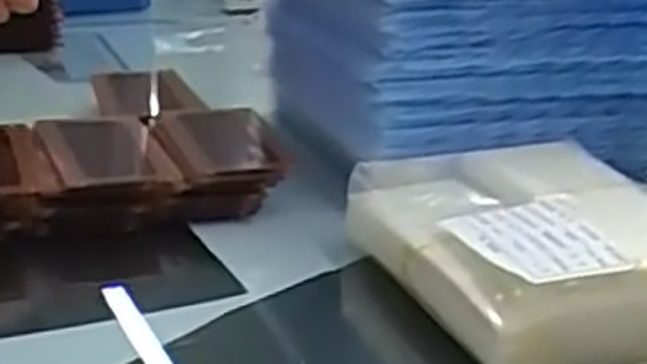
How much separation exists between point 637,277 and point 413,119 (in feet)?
0.73

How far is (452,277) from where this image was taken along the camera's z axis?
1.945 feet

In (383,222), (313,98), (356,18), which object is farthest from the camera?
(313,98)

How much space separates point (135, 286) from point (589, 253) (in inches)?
12.16

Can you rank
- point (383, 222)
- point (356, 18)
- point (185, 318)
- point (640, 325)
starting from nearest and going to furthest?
point (640, 325), point (185, 318), point (383, 222), point (356, 18)

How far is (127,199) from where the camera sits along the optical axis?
688 mm

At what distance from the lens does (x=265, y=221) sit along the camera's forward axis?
745 millimetres

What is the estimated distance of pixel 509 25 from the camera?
0.72 m

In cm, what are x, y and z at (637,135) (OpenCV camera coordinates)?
(22.8, -3.4, 79.2)

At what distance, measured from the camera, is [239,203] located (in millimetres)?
726

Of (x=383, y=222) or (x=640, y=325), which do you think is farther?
(x=383, y=222)

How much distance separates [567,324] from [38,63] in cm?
78.4

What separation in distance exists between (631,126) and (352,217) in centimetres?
23.2

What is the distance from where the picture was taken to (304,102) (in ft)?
2.79

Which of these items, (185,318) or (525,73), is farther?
(525,73)

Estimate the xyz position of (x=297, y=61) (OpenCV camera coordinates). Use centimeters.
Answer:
(-2.2, -10.1, 88.9)

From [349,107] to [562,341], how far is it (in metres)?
0.28

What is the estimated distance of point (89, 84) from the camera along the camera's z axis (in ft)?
3.37

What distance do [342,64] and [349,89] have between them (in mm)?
25

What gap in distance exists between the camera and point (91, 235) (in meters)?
0.69

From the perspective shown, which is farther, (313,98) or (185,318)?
(313,98)

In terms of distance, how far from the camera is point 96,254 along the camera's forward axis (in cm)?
70.3

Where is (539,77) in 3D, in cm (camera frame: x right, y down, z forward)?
(14.8, -7.2, 74.3)
